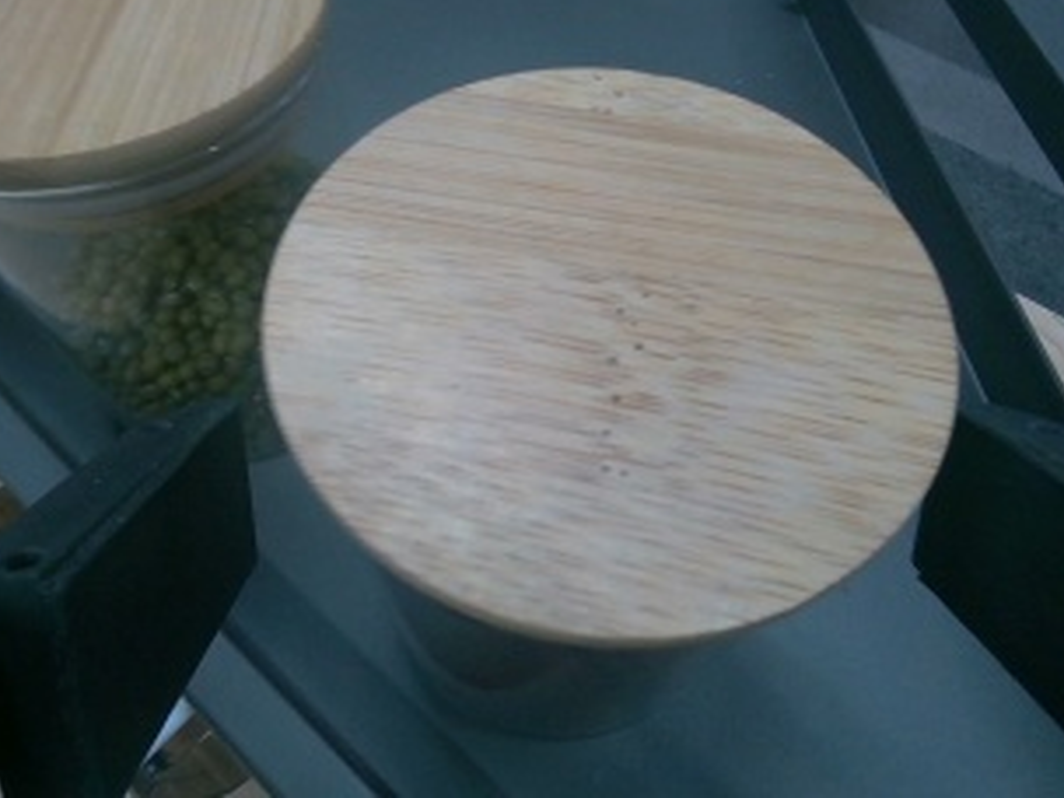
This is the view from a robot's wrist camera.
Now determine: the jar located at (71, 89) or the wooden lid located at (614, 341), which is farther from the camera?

jar

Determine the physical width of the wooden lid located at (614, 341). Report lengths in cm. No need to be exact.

6

